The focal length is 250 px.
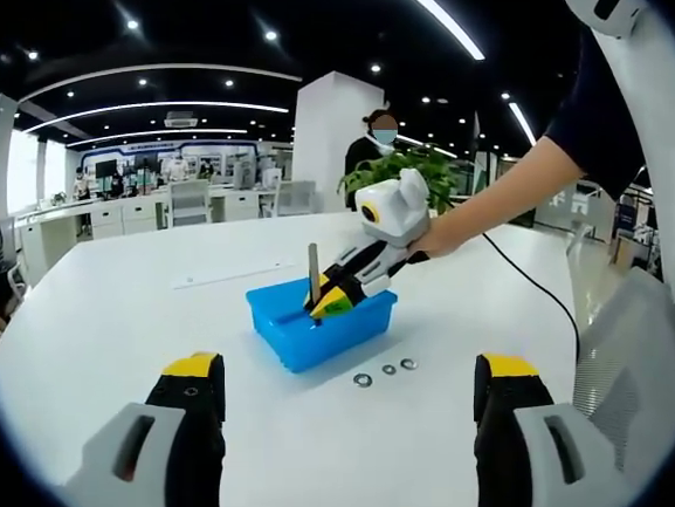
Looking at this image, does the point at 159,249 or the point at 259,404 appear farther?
the point at 159,249

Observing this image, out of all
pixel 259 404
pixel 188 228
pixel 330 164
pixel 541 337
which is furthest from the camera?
pixel 330 164

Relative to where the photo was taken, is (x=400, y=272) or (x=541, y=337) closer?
(x=541, y=337)

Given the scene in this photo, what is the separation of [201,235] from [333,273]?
0.656 m

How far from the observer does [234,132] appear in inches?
203.48

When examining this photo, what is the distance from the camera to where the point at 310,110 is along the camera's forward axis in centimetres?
332.6

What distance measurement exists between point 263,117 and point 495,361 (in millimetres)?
6090

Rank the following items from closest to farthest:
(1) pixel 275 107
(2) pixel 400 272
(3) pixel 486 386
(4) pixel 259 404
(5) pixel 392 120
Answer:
(3) pixel 486 386
(4) pixel 259 404
(2) pixel 400 272
(5) pixel 392 120
(1) pixel 275 107

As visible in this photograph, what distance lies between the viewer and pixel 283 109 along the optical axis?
4.540 m

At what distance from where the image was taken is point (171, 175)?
4.246 m

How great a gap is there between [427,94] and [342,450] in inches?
183.40

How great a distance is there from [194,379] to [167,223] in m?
2.615

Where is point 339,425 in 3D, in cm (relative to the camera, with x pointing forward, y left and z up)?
(17.7, 0.0, -15.0)

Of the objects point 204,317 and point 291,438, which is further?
point 204,317

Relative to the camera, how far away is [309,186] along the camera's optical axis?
8.991 ft

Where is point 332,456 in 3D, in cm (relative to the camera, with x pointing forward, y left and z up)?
(14.6, 0.6, -15.9)

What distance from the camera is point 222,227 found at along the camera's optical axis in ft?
2.917

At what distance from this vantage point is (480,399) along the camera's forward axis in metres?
0.075

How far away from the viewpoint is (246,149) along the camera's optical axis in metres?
5.470

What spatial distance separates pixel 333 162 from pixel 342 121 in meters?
0.625

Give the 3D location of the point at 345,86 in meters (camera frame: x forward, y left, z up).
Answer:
(2.992, -0.094, 2.421)

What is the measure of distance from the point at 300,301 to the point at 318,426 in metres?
0.201

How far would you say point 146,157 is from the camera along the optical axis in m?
3.999
